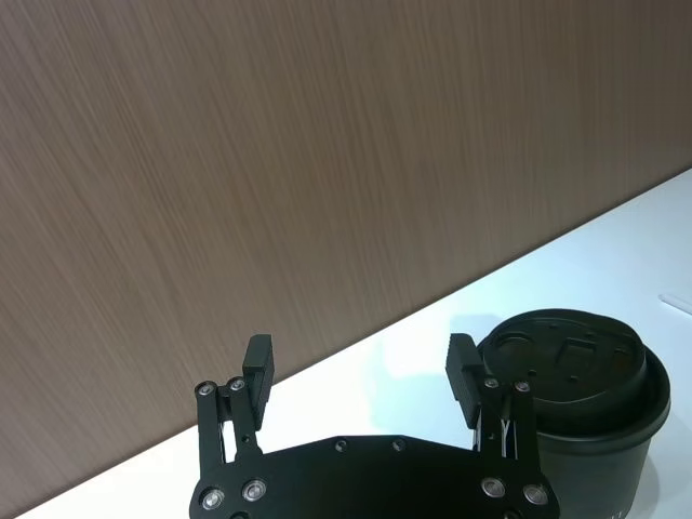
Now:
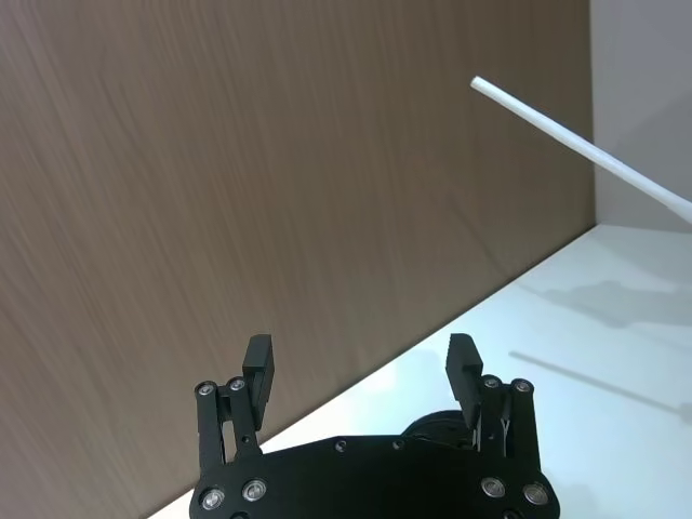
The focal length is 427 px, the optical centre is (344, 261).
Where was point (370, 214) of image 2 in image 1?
[454, 115]
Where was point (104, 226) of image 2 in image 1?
[168, 104]
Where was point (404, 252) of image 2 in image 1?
[490, 163]
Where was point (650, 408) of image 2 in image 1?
out of view
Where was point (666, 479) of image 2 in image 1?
out of view
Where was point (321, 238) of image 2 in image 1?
[398, 138]
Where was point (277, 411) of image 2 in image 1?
[343, 325]
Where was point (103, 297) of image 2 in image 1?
[168, 183]
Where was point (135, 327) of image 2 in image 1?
[201, 218]
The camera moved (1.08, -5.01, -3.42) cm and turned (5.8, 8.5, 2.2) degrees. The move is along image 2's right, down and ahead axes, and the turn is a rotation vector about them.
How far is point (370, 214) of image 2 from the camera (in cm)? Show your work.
In image 1: (454, 115)
Lens distortion: small
With the camera's turn undone = (454, 115) rotated by (-5.8, -8.5, -2.2) degrees = (382, 162)
Disparity in y = 162 - 214 = -52 px
Pixels from centre = 162 - 261 = -99 px
Depth = (focal length * move down - pixels from centre * move ahead) / disparity = (427 * (-5.01) - (-99) * (-3.42)) / (-52) = (-2139.27 - 338.58) / (-52) = -2477.85 / (-52) = 47.7 cm
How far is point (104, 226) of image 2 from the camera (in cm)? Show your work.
In image 1: (168, 104)
Lens distortion: small
With the camera's turn undone = (168, 104) rotated by (-5.8, -8.5, -2.2) degrees = (90, 150)
Disparity in y = 150 - 226 = -76 px
Pixels from centre = 150 - 261 = -111 px
Depth = (focal length * move down - pixels from centre * move ahead) / disparity = (427 * (-5.01) - (-111) * (-3.42)) / (-76) = (-2139.27 - 379.62) / (-76) = -2518.89 / (-76) = 33.1 cm
